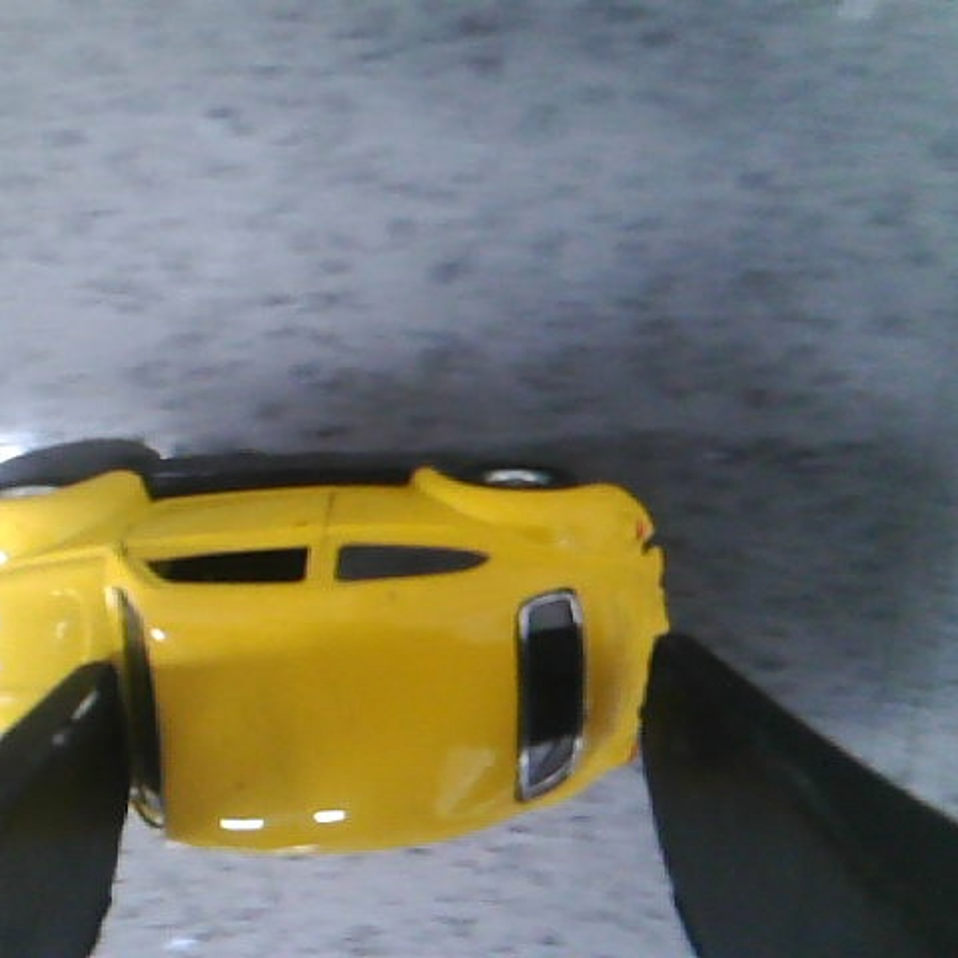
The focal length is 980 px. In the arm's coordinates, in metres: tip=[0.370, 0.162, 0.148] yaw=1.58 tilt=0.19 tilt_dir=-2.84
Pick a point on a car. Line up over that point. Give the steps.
Car: pixel (368, 649)
Where the gripper would land: (402, 726)
Gap right in the picture ≈ -0.003 m
Gap up in the picture ≈ 0.012 m
Picture right, in the arm's axes = (cos(yaw), sin(yaw)) = (cos(1.58), sin(1.58)) = (-0.009, 1.000)
Picture up, in the arm's axes = (-sin(yaw), cos(yaw)) = (-1.000, -0.009)
Move = gap right · picture right + gap up · picture up = -0.003 · (-0.009, 1.000) + 0.012 · (-1.000, -0.009) = (-0.012, -0.003) m
New position = tip + move = (0.370, 0.162) + (-0.012, -0.003) = (0.358, 0.159) m
Distance to move = √((-0.012)² + (-0.003)²) = 0.012 m
Already lined up (within 0.02 m)? 0.012 < 0.02, so yes
